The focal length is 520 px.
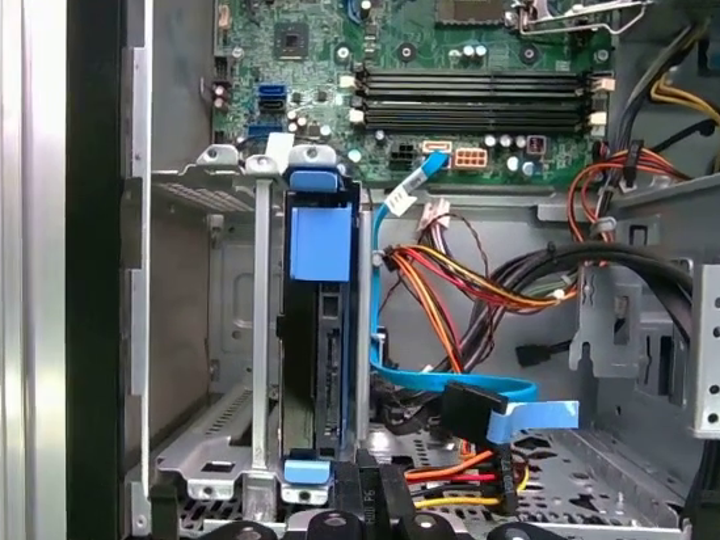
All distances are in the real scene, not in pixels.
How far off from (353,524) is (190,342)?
208 millimetres

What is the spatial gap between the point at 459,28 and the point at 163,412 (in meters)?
0.280

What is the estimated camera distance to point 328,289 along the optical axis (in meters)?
0.191

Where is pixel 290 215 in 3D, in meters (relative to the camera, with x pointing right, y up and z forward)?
(-0.026, 0.020, 0.190)

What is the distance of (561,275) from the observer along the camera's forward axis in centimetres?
29.7

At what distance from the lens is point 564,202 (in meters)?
0.333

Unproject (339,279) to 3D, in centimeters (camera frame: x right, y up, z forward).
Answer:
(-0.8, -0.4, 18.7)

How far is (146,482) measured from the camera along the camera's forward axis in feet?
0.582

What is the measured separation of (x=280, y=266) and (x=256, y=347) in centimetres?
3.2

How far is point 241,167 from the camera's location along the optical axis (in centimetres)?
18.9

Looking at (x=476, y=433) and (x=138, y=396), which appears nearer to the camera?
(x=476, y=433)

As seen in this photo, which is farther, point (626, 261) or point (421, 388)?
point (626, 261)

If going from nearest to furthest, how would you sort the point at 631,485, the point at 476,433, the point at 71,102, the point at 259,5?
the point at 476,433 < the point at 71,102 < the point at 631,485 < the point at 259,5

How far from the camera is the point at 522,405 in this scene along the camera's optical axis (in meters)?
0.140

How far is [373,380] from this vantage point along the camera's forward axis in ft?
0.998

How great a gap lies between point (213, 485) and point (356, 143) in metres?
0.217

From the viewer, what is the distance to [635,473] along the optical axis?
251 millimetres

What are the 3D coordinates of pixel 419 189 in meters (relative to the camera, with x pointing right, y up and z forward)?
(0.038, 0.052, 0.337)

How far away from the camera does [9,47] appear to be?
346 millimetres

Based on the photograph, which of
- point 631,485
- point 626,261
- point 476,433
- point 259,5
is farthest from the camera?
point 259,5

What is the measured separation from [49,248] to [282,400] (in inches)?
9.91

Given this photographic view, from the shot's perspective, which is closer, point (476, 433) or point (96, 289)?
point (476, 433)

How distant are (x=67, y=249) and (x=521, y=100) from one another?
266mm
